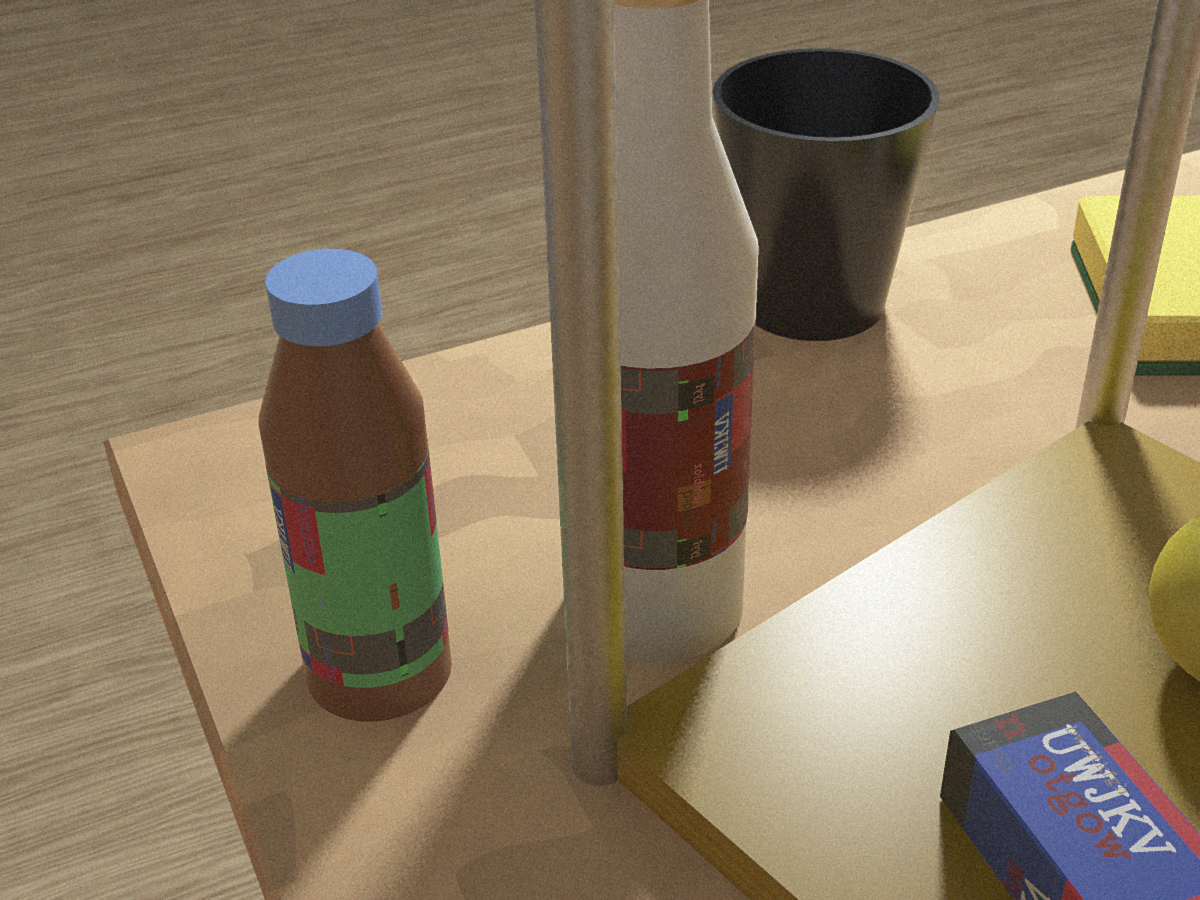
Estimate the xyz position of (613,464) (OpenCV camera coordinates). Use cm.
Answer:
(0.3, 0.4, 40.3)

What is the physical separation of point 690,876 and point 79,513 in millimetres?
1263

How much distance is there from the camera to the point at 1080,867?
0.39 m

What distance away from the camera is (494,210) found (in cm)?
208.1

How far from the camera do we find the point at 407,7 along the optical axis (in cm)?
268.4

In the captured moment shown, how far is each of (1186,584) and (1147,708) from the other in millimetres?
43

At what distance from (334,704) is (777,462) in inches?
7.82

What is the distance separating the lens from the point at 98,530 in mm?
1557

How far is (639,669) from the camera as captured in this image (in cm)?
51.0

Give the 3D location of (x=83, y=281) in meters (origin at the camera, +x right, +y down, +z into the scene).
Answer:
(-0.642, -0.210, 1.955)

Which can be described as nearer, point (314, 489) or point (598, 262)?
point (598, 262)

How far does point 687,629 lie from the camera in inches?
19.92

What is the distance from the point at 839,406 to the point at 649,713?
7.92 inches

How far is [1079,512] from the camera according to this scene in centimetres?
54.2

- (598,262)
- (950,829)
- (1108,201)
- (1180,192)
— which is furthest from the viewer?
(1180,192)

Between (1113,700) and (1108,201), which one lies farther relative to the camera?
(1108,201)

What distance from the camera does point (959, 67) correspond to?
2.42 m
